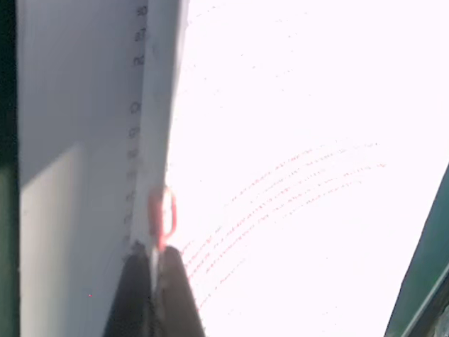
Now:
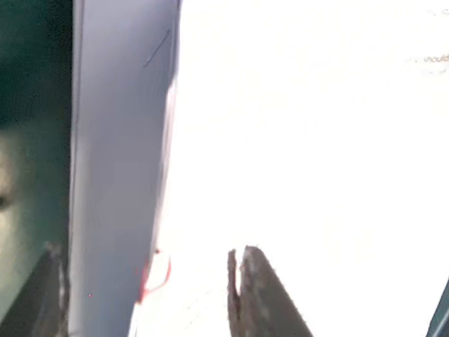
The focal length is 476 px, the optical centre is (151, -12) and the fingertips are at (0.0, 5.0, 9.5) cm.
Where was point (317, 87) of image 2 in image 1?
[307, 19]
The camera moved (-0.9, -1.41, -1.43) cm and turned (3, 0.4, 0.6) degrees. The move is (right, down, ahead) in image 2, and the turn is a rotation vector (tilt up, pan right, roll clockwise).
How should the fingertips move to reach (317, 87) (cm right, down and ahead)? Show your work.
In image 1: (307, 19)
Lens distortion: small, but non-square pixels can throw off triangulation
Estimated depth ≈ 14.5 cm
Right of the camera ≈ 5.0 cm
Down from the camera ≈ 2.8 cm
Offset = (right, down, depth) - fingertips = (5.0, 2.8, 14.5) - (0.0, 5.0, 9.5) = (5.0, -2.2, 5.0) cm
If I closed now, would that point be between the fingertips? no
